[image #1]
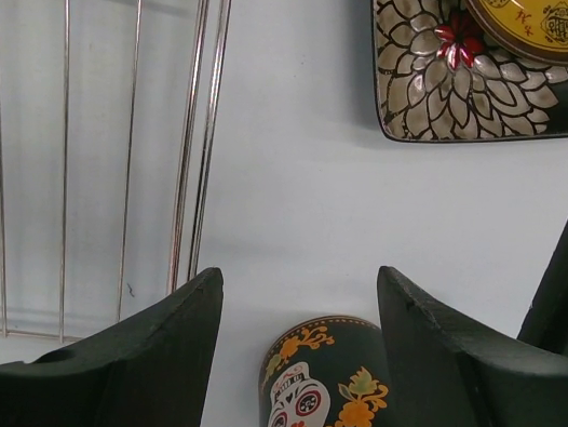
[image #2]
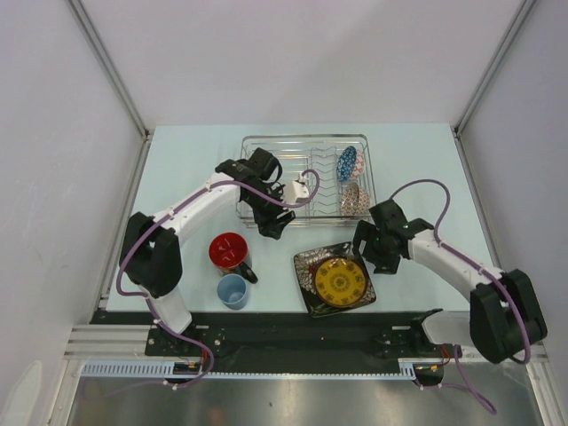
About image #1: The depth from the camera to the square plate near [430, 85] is 218 mm.
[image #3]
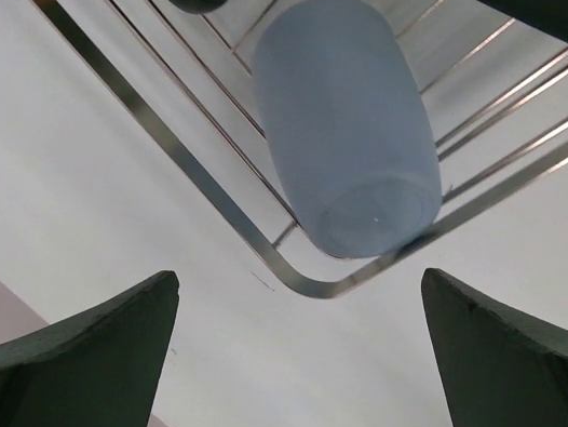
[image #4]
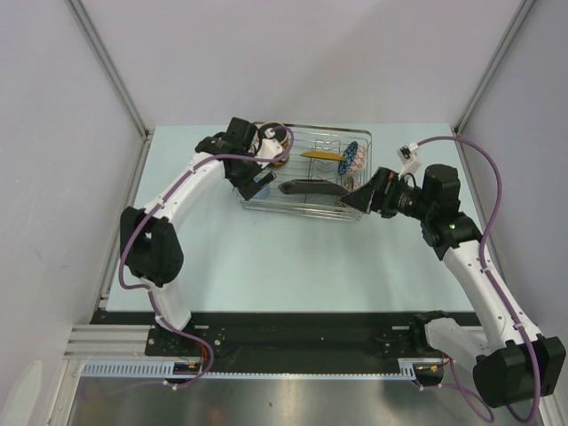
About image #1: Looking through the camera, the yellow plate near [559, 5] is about 210 mm away.
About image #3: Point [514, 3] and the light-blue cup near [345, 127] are 66 mm apart.
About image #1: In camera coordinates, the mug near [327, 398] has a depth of 208 mm.
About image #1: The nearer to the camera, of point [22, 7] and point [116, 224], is point [22, 7].
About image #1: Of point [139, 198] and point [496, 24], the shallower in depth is point [496, 24].
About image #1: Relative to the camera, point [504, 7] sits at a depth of 207 mm.
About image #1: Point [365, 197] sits 254 mm from the camera.
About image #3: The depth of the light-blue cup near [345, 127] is 157 mm.
